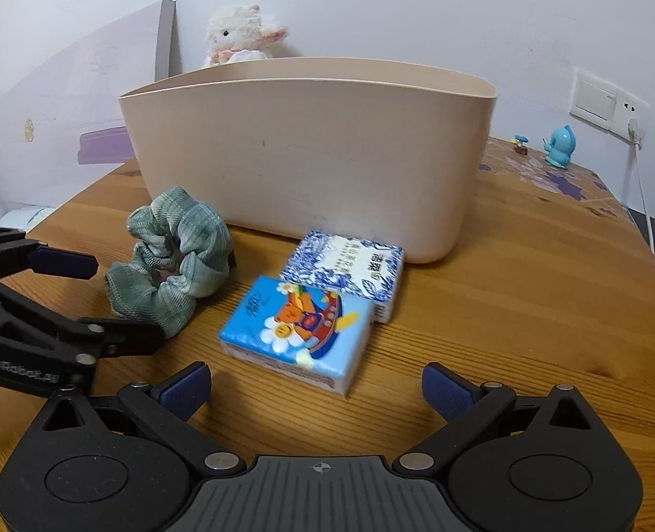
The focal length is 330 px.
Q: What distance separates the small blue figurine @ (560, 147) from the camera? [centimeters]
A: 40.1 centimeters
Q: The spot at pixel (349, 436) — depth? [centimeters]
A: 13.2 centimeters
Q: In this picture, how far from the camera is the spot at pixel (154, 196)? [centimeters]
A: 27.0 centimeters
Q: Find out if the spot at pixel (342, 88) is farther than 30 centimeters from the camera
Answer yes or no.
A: no
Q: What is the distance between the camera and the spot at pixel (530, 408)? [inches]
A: 3.0 inches
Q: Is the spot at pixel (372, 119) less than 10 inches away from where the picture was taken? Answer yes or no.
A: yes
